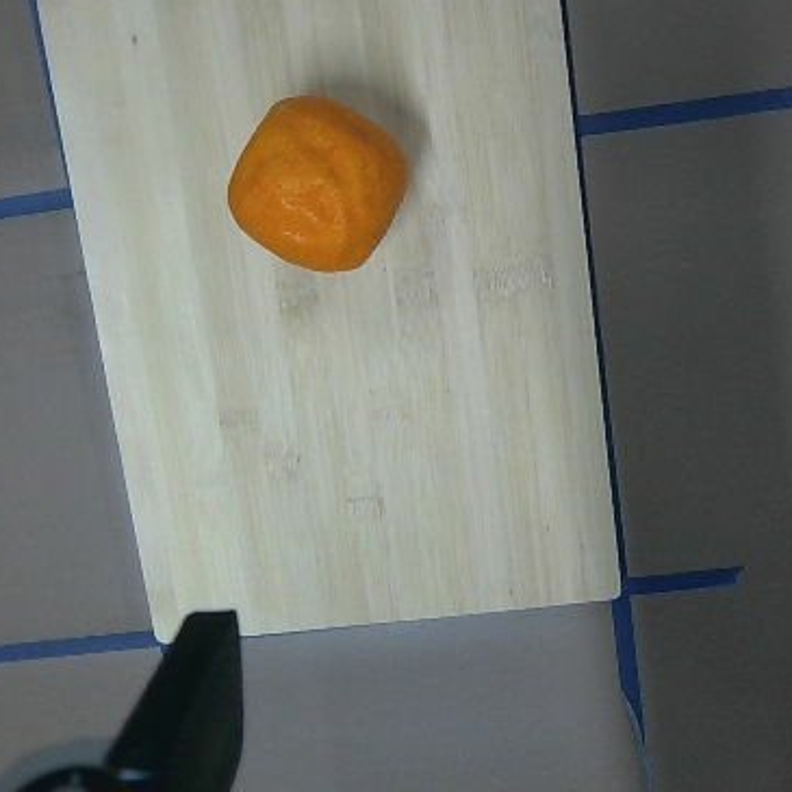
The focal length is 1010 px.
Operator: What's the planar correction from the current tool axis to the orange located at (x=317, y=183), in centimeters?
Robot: left by 7.2 centimeters, up by 6.6 centimeters
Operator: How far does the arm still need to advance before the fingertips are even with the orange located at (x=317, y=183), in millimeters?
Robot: 254 millimeters
